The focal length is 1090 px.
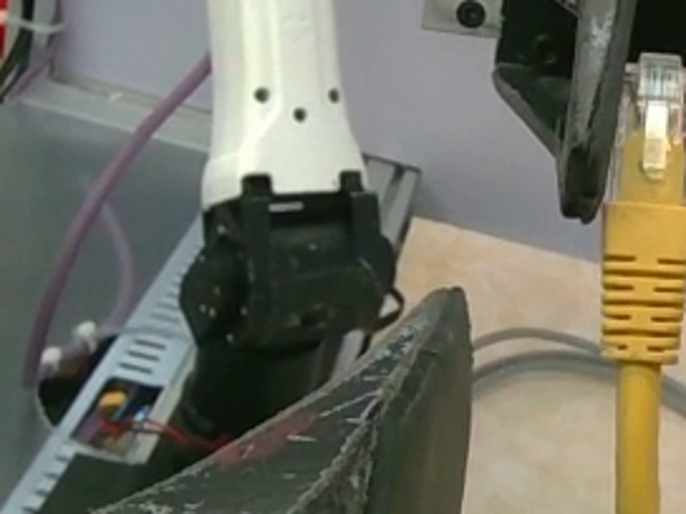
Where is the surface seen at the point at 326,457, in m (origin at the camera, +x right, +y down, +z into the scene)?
(-0.001, 0.016, 0.092)

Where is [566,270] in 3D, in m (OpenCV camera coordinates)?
(0.165, 0.011, 0.799)

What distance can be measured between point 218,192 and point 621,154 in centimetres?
40.4

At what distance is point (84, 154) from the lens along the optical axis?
0.814 meters

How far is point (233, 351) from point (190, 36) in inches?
14.33

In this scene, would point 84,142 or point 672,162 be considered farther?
point 84,142

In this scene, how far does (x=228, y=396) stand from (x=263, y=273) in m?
0.094

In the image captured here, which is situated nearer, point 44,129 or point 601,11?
point 601,11

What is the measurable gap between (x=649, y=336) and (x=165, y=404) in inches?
20.11

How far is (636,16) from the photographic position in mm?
159

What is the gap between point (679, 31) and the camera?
15.8 centimetres

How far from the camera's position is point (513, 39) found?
0.681ft

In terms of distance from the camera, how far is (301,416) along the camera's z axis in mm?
105

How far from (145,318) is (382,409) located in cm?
59.0

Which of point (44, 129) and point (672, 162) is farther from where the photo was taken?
point (44, 129)

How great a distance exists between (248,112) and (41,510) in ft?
0.670

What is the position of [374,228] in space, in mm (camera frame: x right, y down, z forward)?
(17, -14, 546)

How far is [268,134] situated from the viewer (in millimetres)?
526

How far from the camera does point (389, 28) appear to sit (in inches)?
32.20

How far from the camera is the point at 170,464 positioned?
58.7 cm

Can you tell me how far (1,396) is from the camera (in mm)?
616
